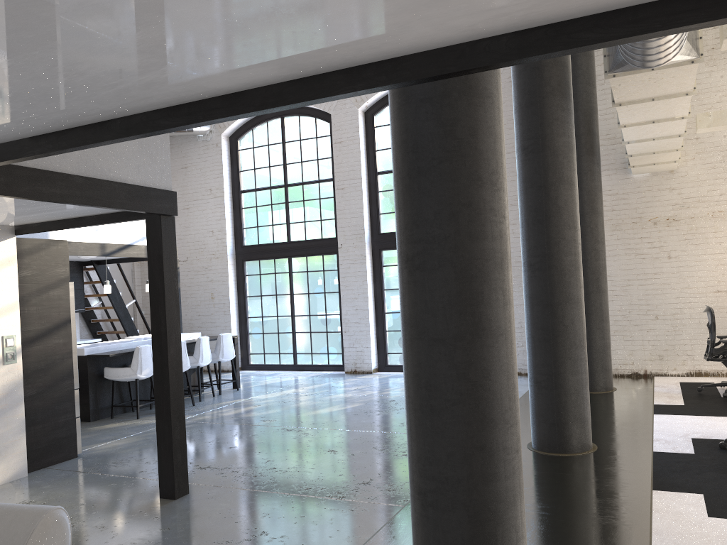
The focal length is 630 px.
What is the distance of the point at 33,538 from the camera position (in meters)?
2.29

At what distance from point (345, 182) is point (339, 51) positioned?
31.3 ft

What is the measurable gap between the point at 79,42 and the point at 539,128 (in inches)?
177

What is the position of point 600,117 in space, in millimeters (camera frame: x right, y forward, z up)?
(3602, 9549, 2501)

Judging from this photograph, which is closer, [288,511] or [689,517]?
[689,517]

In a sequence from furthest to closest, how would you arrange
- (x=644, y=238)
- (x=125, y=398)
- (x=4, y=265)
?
(x=644, y=238) → (x=125, y=398) → (x=4, y=265)

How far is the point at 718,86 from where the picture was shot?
8886 mm

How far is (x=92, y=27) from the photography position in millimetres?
1667

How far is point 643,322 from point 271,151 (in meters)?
7.43

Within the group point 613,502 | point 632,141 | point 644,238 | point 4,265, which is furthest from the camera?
point 644,238

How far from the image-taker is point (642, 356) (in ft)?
30.7

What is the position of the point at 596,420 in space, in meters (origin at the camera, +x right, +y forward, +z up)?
(2.48, 6.72, -1.48)

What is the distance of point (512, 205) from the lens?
10.1 metres

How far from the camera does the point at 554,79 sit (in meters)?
5.52

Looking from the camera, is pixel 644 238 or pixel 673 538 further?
pixel 644 238

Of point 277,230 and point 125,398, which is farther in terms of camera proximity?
point 277,230

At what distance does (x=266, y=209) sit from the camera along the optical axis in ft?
41.0

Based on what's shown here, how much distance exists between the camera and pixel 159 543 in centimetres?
399

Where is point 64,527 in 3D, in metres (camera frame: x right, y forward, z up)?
(-1.15, 2.42, -0.94)

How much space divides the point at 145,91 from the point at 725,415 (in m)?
6.68

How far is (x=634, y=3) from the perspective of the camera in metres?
1.70

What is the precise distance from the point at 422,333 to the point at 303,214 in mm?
9583

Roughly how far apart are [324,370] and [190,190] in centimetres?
463
